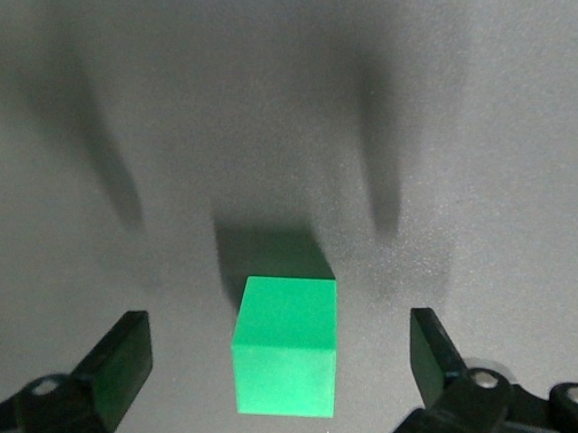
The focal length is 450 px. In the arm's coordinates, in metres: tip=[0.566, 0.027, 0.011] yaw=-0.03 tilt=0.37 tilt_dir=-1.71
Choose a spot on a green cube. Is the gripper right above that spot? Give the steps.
Green cube: at (287, 361)
Spot straight below the gripper: (281, 338)
Error right in the image ≈ 0.004 m
Error up in the image ≈ 0.006 m, ignoring height (the point only appears below the landing spot because of the viewpoint)
Image right, in the arm's axes = (cos(yaw), sin(yaw)) = (cos(-0.03), sin(-0.03)) = (1.000, -0.030)
Image up, in the arm's axes = (-sin(yaw), cos(yaw)) = (0.030, 1.000)
Move = error right × image right + error up × image up = 0.004 × (1.000, -0.030) + 0.006 × (0.030, 1.000) = (0.004, 0.006) m
Goal = tip + move = (0.566, 0.027) + (0.004, 0.006) = (0.570, 0.033) m
Distance to move = √(0.004² + 0.006²) = 0.007 m
Lined up (within 0.02 m)? 0.007 < 0.02, so yes
